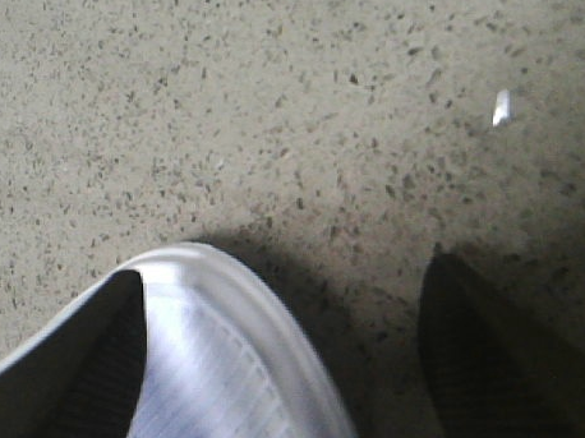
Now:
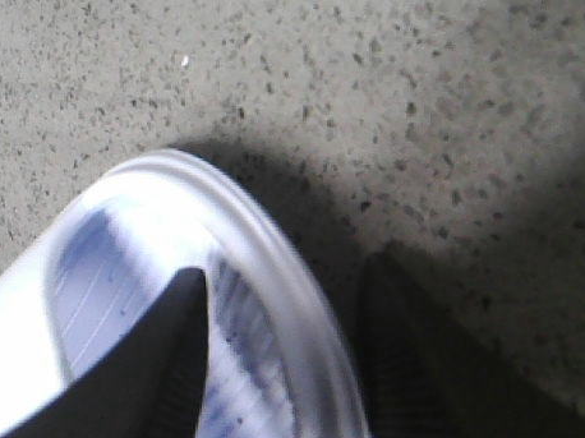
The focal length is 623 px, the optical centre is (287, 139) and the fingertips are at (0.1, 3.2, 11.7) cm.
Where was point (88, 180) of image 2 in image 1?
[104, 261]
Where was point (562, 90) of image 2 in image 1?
out of view
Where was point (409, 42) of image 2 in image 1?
[441, 185]
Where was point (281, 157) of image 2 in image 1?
[304, 272]
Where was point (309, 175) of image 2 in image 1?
[330, 295]
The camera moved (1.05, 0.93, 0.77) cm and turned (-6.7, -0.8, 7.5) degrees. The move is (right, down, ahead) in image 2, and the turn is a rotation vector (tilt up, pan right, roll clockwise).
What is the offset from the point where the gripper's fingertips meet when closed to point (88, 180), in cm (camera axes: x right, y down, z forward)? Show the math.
In image 1: (104, 261)
Lens distortion: small
Without the rotation = (104, 261) rotated by (6.7, 0.8, -7.5) degrees = (129, 208)
Parallax in x = 129 - 88 = 41 px
Pixels from centre = 129 - 287 = -158 px
Depth = (focal length · move right - pixels from centre · move ahead) / parallax = (623 · 1.05 - (-158) · 0.77) / 41 = (654.15 - (-121.66)) / 41 = 775.81 / 41 = 18.9 cm
Right of the camera = (x - centre x) · depth / focal length = (88 - 287) · 18.9 / 623 = -6.0 cm
Down from the camera = (y - centre y) · depth / focal length = (180 - 139) · 18.9 / 623 = 1.2 cm
Offset = (right, down, depth) - fingertips = (-6.0, 1.2, 18.9) - (0.1, 3.2, 11.7) = (-6.1, -2.0, 7.2) cm
Would closing now pinch that exact spot? no
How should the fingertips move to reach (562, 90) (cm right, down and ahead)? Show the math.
In image 1: out of view, so can't triangulate
Estimated depth ≈ 10.9 cm
Right of the camera = (x - centre x) · depth / focal length = (562 - 287) · 10.9 / 623 = 4.8 cm
Down from the camera = (y - centre y) · depth / focal length = (90 - 139) · 10.9 / 623 = -0.9 cm
Offset = (right, down, depth) - fingertips = (4.8, -0.9, 10.9) - (0.1, 3.2, 11.7) = (4.7, -4.1, -0.8) cm
Would closing now pinch that exact spot? no
